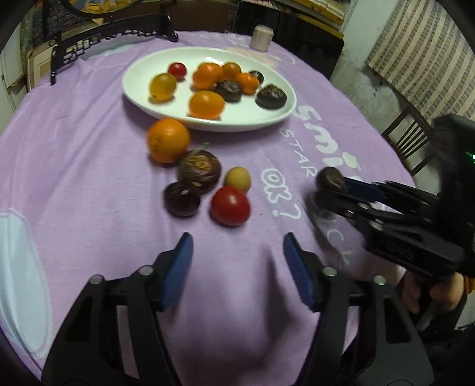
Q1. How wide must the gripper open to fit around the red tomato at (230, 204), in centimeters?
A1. Approx. 3.1 cm

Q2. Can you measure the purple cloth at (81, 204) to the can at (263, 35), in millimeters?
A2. Approx. 618 mm

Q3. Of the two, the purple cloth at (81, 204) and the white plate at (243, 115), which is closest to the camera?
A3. The purple cloth

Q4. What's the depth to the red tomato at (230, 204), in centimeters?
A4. Approx. 13.6 cm

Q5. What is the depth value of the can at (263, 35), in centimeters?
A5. Approx. 41.8 cm

